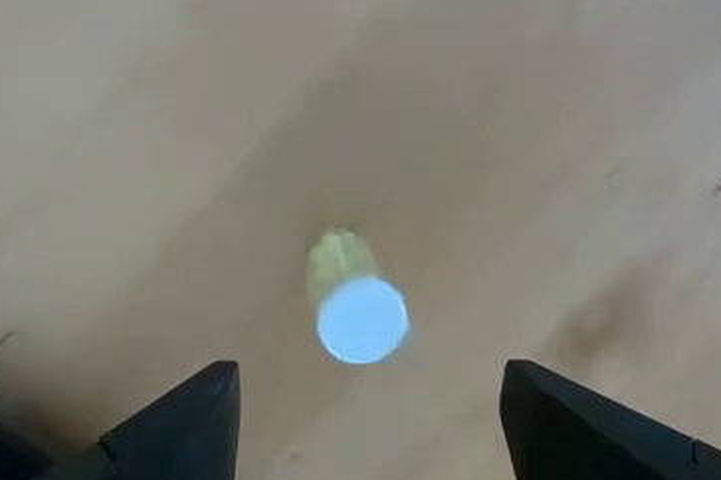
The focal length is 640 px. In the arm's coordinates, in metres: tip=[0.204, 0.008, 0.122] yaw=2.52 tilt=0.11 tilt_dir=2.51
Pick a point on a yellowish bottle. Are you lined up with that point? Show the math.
Yellowish bottle: at (357, 308)
Where the gripper would land: (296, 204)
Error right in the image ≈ 0.013 m
Error up in the image ≈ -0.018 m
Image right, in the arm's axes = (cos(yaw), sin(yaw)) = (cos(2.52), sin(2.52)) = (-0.813, 0.582)
Image up, in the arm's axes = (-sin(yaw), cos(yaw)) = (-0.582, -0.813)
Move = error right · image right + error up · image up = 0.013 · (-0.813, 0.582) + (-0.018) · (-0.582, -0.813) = (0.000, 0.022) m
Goal = tip + move = (0.204, 0.008) + (0.000, 0.022) = (0.204, 0.030) m
Distance to move = √(0.000² + 0.022²) = 0.022 m
Lined up (within 0.02 m)? 0.022 ≥ 0.02, so no
